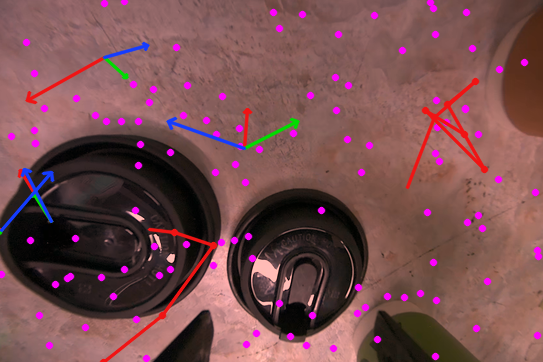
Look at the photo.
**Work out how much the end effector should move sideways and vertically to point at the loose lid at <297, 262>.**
4 mm to the right, then 3 mm up

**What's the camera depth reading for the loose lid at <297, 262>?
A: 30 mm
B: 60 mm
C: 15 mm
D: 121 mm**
D

